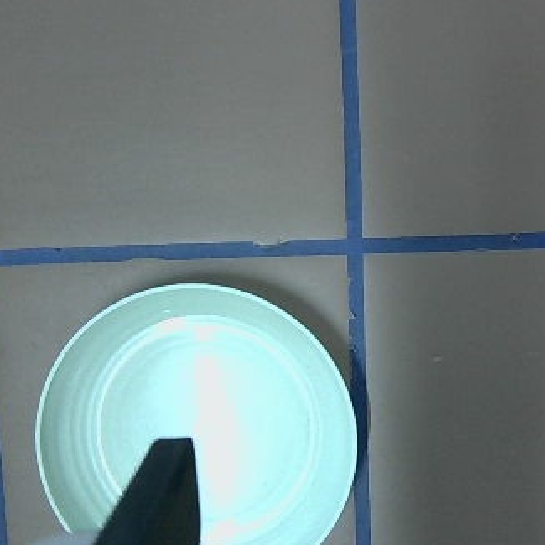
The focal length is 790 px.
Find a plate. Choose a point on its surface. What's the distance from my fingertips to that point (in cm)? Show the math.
Where the fingertips would meet: at (430, 458), depth: about 15.9 cm
Plate: at (202, 363), depth: about 49.0 cm
Ahead = object depth - fingertip depth = 49.0 - 15.9 = 33.1 cm
Right of the fingertips: about -11.9 cm
Down from the fingertips: about 2.0 cm
Total distance = sqrt(ahead^2 + right^2 + down^2) = sqrt(33.1^2 + (-11.9)^2 + 2.0^2) = 35.2 cm
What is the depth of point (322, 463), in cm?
48.9
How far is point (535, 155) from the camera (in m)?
0.477
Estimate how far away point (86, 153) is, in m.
0.482
